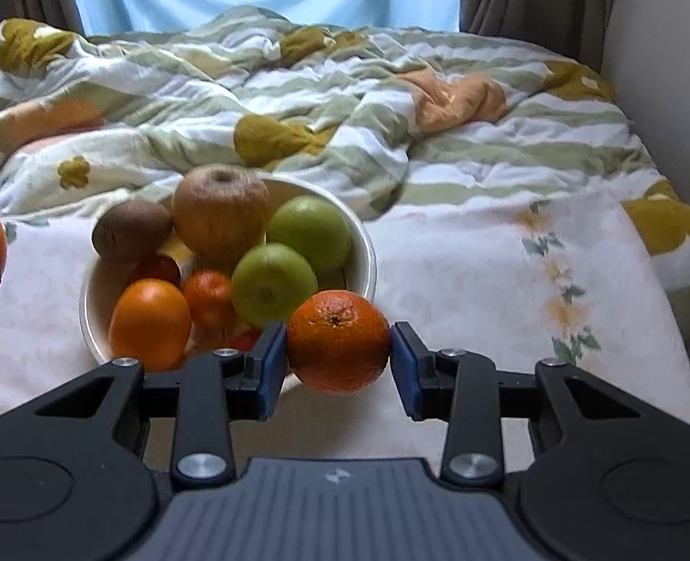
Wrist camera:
Less than 20 in from the camera: is that where the spot at x=367, y=36 is?
No
Is the spot at x=397, y=296 out past 8 in from the camera?
Yes
Is the spot at x=369, y=375 out past 2 in from the camera?
Yes
i need the depth for the spot at x=219, y=340
(Unit: inches)
It's roughly 11.1 in from the lens.
Need depth of the spot at x=402, y=281 from the camera. (Unit: inches)
Somewhere near 12.8 in.
Tell me the distance from the camera to the spot at x=315, y=127. (Unit: inches)
Maybe 31.0 in.
How far off is the spot at x=507, y=271 from whoever took this picture (inches)?
About 12.9 in.
